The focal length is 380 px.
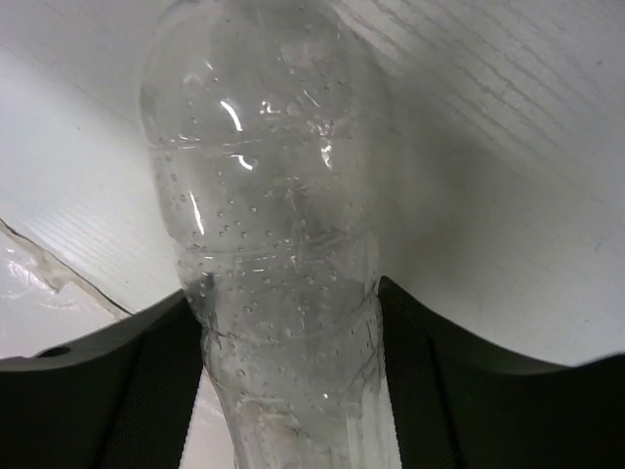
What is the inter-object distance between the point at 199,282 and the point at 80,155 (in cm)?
9.4

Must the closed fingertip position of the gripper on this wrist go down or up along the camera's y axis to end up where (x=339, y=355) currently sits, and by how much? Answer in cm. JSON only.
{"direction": "down", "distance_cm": 2.2}

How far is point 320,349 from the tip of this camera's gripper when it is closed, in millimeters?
34

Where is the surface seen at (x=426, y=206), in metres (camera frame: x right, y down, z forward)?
(0.040, -0.012, 0.135)

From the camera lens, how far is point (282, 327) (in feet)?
0.388

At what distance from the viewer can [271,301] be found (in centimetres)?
11.7

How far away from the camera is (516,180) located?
124 mm

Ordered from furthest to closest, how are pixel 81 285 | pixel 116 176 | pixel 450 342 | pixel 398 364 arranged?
1. pixel 81 285
2. pixel 116 176
3. pixel 398 364
4. pixel 450 342

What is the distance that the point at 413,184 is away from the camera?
132 millimetres

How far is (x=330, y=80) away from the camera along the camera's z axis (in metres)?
0.120

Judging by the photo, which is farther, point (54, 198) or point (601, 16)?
point (54, 198)

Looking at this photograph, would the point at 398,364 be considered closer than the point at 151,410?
No

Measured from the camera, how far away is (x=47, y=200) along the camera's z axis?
0.594 feet

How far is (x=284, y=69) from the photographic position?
0.116m

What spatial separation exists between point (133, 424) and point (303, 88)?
10.0 centimetres

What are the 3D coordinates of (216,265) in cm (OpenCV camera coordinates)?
(-3.0, 0.8, 11.7)

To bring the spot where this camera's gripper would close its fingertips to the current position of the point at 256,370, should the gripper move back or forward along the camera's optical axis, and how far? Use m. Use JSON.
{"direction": "back", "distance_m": 0.027}

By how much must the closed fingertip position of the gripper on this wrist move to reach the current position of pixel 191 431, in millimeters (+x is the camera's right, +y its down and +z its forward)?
(-64, 94, 70)

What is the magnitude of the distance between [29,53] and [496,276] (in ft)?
0.662

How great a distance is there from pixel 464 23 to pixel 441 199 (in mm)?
54

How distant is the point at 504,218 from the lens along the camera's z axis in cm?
12.9

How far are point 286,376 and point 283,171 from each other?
0.065m

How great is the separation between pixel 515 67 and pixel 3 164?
8.59 inches

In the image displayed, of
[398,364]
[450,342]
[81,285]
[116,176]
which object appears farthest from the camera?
[81,285]

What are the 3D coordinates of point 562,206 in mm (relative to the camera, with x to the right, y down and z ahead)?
(81, -11, 123)

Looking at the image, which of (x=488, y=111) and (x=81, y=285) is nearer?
(x=488, y=111)

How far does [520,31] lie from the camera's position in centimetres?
10.8
